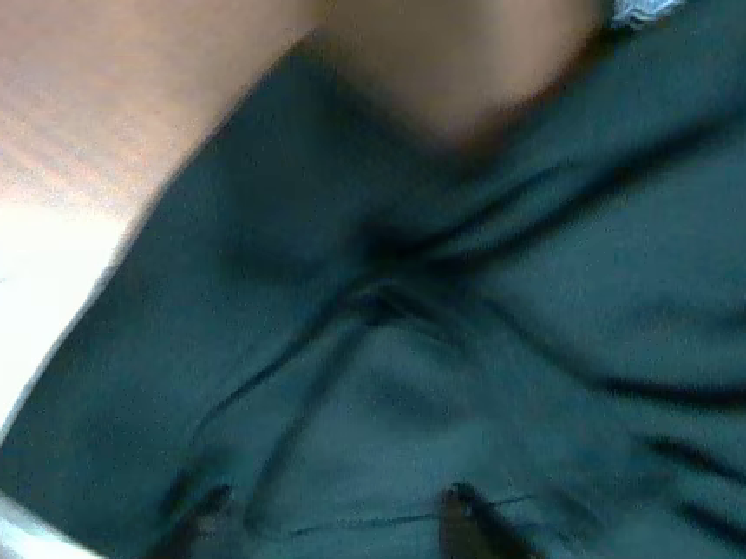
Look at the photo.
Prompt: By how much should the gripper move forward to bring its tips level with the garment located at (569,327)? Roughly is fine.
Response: Around 14cm forward.

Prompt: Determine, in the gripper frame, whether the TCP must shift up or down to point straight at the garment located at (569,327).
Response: Move down.

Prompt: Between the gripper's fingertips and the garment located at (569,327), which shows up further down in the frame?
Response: In the frame, the gripper's fingertips appear further down.

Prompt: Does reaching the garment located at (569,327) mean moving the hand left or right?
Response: Right, I think.

